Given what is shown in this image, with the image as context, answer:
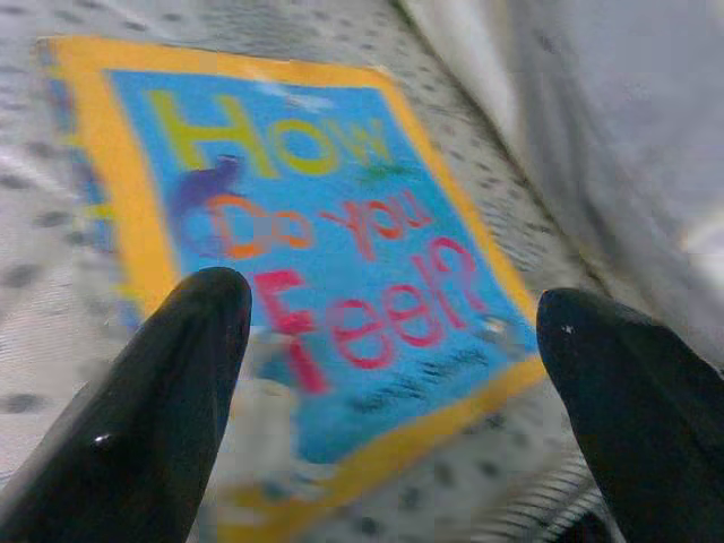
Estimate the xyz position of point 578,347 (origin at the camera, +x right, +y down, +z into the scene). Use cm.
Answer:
(3.9, 1.4, 8.5)

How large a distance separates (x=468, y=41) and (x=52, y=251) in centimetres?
26.1

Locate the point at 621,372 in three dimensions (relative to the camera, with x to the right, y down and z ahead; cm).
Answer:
(4.0, 1.6, 7.2)

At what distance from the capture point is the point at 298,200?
7.28 inches

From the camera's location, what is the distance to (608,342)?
75 mm

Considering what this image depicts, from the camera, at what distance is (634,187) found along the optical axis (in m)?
0.210

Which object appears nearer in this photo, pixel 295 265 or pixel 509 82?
pixel 295 265

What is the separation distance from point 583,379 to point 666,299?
0.551ft

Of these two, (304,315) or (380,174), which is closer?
(304,315)

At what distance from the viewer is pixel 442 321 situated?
18.6 centimetres

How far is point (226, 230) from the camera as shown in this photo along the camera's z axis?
162mm

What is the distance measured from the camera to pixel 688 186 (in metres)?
0.190

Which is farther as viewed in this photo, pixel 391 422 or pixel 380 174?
pixel 380 174

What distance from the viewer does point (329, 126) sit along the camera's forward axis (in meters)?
0.220

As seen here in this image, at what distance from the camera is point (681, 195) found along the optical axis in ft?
0.630

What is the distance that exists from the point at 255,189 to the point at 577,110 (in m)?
0.163

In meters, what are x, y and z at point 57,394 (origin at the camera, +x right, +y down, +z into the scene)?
(-0.080, 0.032, 0.119)

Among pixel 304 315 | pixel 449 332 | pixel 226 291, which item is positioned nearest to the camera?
pixel 226 291

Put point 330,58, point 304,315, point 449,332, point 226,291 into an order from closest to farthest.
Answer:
1. point 226,291
2. point 304,315
3. point 449,332
4. point 330,58

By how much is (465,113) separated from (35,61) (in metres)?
0.222

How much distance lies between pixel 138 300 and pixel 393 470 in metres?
0.094

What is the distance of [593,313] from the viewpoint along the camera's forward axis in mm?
81

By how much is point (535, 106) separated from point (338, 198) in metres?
0.136
